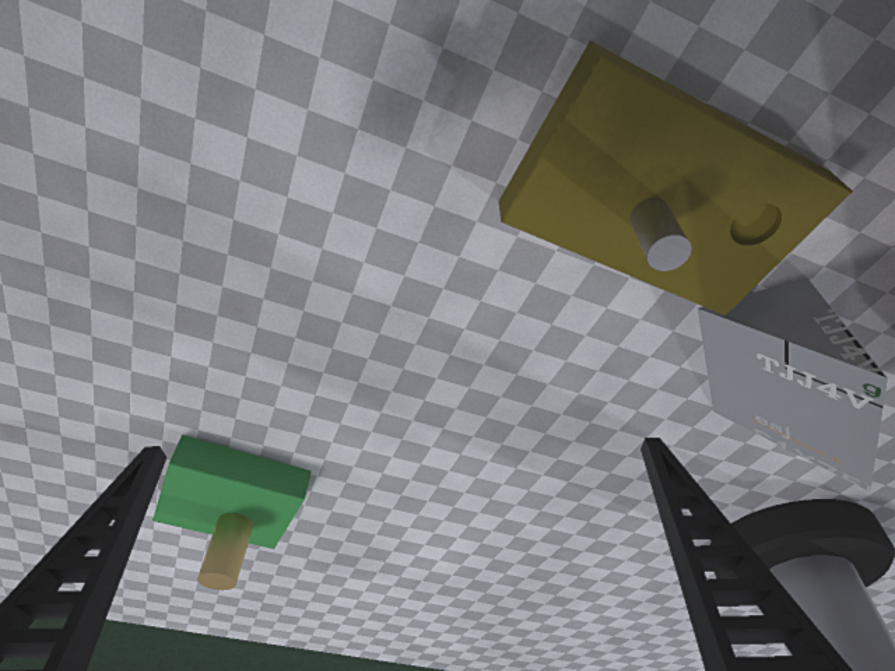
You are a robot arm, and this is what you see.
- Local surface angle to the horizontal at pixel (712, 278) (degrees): 0
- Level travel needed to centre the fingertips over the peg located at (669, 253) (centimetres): 7.2
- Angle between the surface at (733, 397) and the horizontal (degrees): 53
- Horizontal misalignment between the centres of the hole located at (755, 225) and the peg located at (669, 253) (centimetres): 3.3
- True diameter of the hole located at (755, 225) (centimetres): 1.5
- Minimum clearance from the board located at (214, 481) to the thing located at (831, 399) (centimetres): 19.0
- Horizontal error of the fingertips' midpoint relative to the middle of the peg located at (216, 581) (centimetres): 18.3
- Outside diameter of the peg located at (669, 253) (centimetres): 1.1
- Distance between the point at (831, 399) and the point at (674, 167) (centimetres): 9.7
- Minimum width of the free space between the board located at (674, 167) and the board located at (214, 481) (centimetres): 17.2
